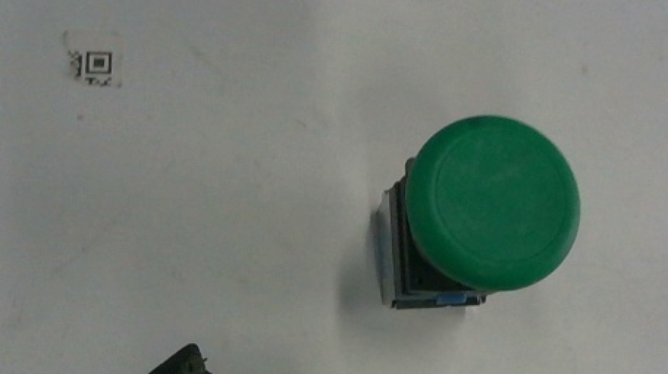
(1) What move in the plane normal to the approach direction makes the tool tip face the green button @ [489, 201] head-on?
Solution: right: 9 millimetres and up: 17 millimetres
